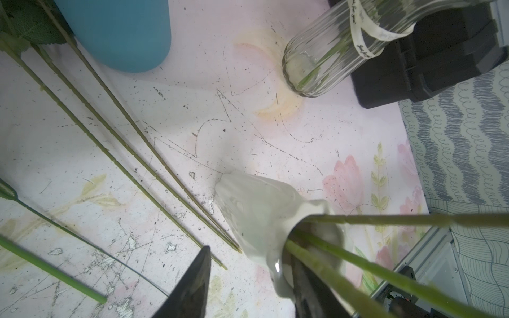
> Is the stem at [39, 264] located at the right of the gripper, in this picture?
No.
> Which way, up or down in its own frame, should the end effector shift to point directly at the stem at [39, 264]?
In the gripper's frame, the vertical direction toward the stem at [39, 264] is down.
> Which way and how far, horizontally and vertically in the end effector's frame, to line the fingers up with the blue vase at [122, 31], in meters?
Shift 0.115 m to the left and 0.108 m up.
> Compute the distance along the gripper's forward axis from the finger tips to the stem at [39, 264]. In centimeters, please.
Something like 5.1 cm.
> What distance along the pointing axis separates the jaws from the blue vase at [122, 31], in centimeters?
Close to 12.8 cm.
